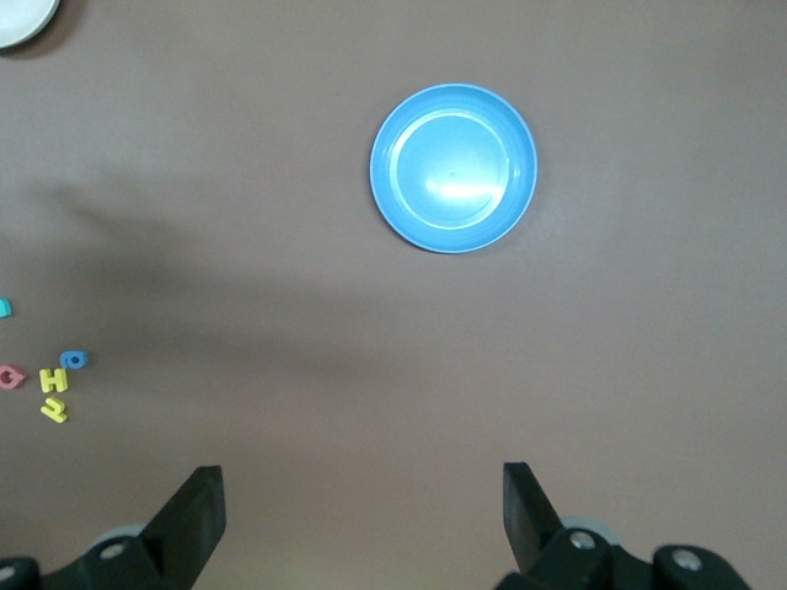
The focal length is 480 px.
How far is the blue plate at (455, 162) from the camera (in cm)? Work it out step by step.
Real size ≈ 19.7 cm
Edges: (453, 84), (453, 252)
Size in pixels = 252 − 84 = 168 px
Distance from the camera = focal length × real size ÷ size in pixels = 480 × 19.7 ÷ 168 = 56.3 cm
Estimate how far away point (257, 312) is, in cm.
61.7
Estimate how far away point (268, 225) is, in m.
0.60
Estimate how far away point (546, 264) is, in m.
0.59
